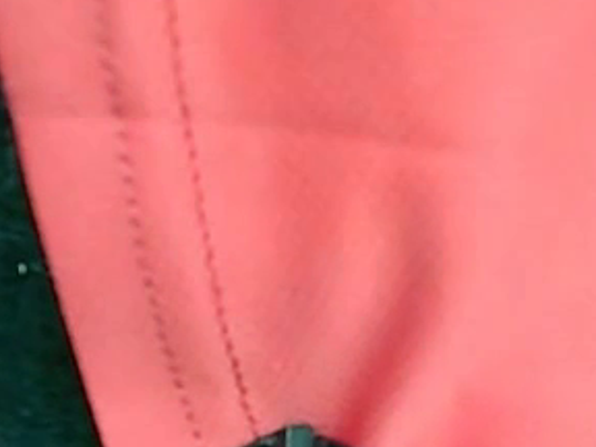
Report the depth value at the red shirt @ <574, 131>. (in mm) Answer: Roughly 129 millimetres
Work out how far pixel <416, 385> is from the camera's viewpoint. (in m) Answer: Roughly 0.130 metres
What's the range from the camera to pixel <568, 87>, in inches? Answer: Roughly 5.0 inches
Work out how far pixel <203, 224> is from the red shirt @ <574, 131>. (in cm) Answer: Roughly 5.2 centimetres
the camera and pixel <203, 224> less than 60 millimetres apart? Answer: No
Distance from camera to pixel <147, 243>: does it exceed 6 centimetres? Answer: Yes
